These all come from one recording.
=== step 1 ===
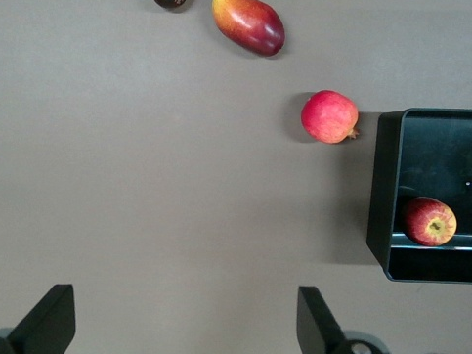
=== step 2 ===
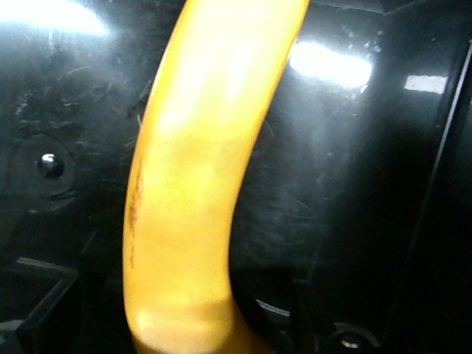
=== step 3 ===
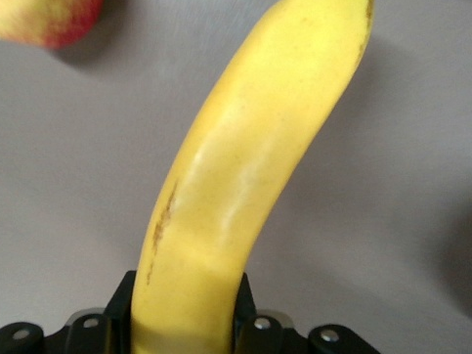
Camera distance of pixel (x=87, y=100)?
Roughly 222mm

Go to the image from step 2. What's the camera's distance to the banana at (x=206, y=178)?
Roughly 103mm

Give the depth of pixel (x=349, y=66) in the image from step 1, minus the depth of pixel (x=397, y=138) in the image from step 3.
401mm

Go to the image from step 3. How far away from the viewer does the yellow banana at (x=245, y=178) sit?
Roughly 107mm

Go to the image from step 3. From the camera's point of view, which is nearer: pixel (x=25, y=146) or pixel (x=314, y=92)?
Pixel (x=314, y=92)

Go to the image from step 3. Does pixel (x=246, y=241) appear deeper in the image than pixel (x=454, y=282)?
No

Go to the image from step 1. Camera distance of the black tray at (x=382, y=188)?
Roughly 575mm

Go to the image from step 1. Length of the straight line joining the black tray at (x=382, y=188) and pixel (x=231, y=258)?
Roughly 265mm

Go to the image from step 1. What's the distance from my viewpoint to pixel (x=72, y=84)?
Roughly 583mm

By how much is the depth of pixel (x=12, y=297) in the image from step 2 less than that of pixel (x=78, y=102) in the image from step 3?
74mm

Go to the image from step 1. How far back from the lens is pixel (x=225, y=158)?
Roughly 613mm

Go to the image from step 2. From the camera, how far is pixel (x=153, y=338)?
Roughly 113mm

